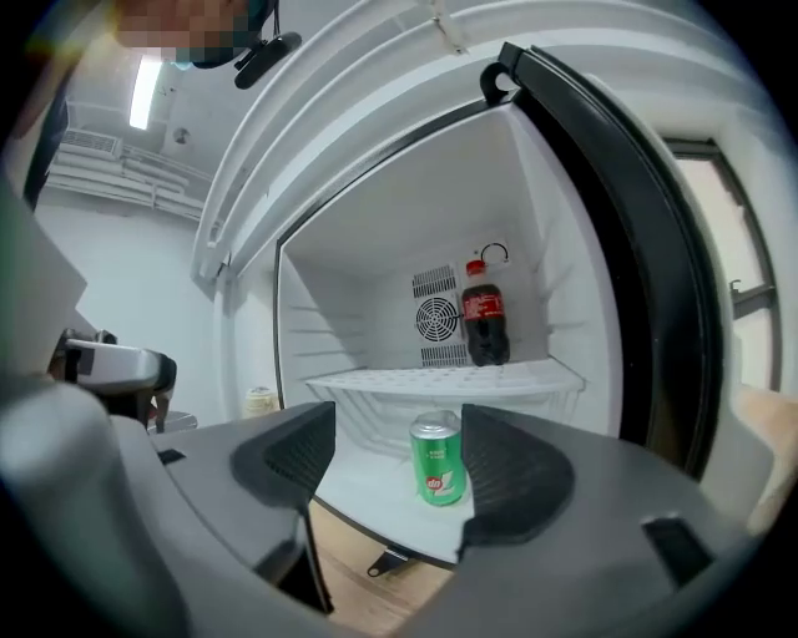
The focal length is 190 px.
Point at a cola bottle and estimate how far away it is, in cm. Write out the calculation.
Pixel: (483, 304)
Edges: (464, 315), (503, 310)
Span in the image = sqrt((503 - 464)**2 + (315 - 310)**2) = 39 px
Actual span ~ 5.5 cm
Depth = focal length * actual span / span in the image = 190 * 5.5 / 39 = 26.8 cm
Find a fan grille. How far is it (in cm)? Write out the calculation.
Pixel: (437, 318)
Edges: (434, 340), (439, 298)
Span in the image = sqrt((439 - 434)**2 + (340 - 298)**2) = 42 px
Actual span ~ 7.8 cm
Depth = focal length * actual span / span in the image = 190 * 7.8 / 42 = 35.3 cm
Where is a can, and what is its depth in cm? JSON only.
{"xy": [437, 439], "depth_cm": 18.0}
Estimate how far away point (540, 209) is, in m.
0.133
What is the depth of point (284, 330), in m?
0.276
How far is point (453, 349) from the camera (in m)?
0.319
